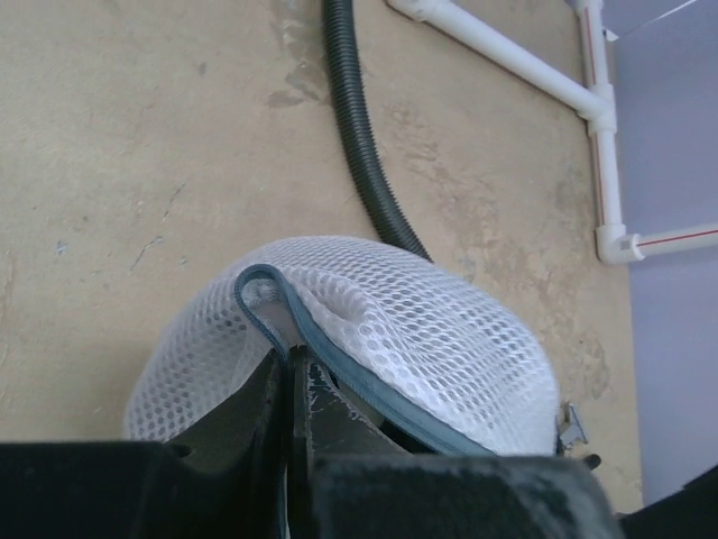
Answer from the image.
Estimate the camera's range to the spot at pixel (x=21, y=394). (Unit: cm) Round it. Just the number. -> 24
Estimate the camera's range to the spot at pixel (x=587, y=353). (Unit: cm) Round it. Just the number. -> 60
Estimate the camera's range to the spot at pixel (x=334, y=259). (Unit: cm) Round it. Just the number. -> 16
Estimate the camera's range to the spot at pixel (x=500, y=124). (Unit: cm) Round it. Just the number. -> 55
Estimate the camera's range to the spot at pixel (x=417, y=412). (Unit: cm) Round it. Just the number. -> 13
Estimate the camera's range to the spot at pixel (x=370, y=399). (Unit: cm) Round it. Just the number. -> 13
